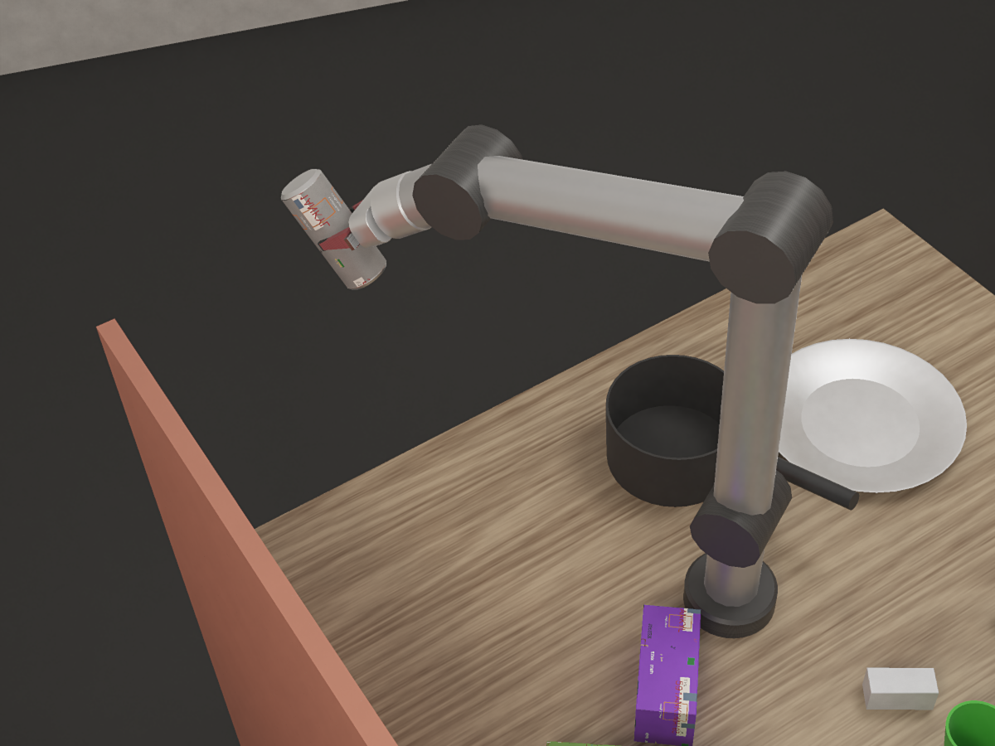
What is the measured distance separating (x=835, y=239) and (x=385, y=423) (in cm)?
98.5

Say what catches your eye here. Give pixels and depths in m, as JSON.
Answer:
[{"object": "pot", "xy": [679, 426], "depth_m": 1.888}, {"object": "block", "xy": [900, 689], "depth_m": 1.585}]

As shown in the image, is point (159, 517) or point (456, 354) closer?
point (159, 517)

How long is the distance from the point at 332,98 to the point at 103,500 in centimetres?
121.4

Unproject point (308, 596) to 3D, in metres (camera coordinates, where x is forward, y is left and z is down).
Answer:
(1.739, 0.223, 0.264)

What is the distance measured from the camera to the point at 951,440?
1837mm

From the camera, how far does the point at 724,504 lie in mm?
1542

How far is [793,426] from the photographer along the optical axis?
1875 mm

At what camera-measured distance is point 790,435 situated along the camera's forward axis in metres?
1.861

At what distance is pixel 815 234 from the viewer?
127.4 centimetres

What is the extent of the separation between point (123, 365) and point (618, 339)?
5.102ft

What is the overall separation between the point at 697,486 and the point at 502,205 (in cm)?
51.5

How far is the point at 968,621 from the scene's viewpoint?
1.681 metres

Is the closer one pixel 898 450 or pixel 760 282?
pixel 760 282

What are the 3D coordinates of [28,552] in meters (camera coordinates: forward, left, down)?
(2.587, 0.824, 0.315)

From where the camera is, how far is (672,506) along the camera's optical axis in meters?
1.805

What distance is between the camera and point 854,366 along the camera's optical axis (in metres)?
1.938

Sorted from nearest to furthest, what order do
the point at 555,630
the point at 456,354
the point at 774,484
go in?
the point at 774,484 < the point at 555,630 < the point at 456,354
